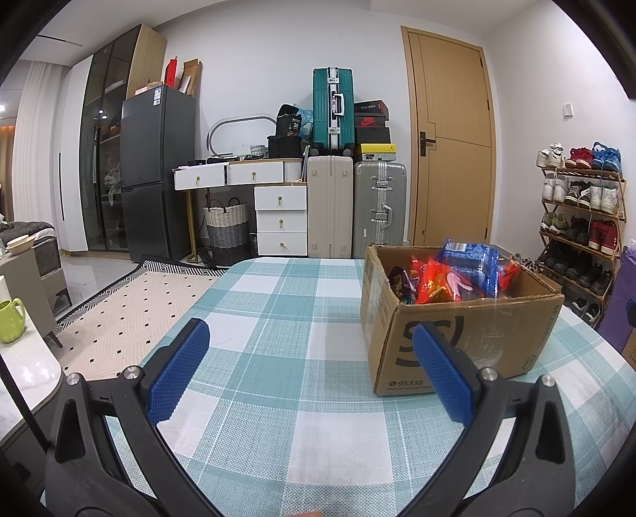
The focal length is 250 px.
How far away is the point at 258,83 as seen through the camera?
1.773 metres

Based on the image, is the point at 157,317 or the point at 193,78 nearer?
the point at 157,317

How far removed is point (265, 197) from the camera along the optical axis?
1.597m

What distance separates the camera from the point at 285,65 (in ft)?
5.627

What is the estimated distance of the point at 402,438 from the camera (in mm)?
146

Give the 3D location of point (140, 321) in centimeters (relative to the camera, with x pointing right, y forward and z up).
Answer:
(-88.3, 100.3, -36.3)

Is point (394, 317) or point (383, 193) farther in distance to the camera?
point (383, 193)

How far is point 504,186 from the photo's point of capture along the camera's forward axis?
1.806 metres

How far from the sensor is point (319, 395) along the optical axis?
202 millimetres

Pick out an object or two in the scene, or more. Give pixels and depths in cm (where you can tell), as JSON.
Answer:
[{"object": "teal checked tablecloth", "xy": [278, 318], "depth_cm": 33.2}, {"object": "brown cardboard box", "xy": [469, 342], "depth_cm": 16.5}, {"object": "shoe rack", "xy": [580, 223]}, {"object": "door", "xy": [449, 139], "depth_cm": 181.8}, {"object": "fridge", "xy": [155, 171], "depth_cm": 154.7}]

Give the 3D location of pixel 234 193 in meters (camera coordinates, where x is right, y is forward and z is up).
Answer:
(-0.669, 2.027, 0.499)

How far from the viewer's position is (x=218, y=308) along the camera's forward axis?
35.0cm

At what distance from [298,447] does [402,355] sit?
112mm

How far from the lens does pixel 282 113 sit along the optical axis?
150.1 cm

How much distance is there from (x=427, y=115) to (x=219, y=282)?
2.205 meters

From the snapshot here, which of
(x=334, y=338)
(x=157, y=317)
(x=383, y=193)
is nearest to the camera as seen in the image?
(x=334, y=338)

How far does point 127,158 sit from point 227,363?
7.006 ft

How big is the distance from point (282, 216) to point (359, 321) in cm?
137.5
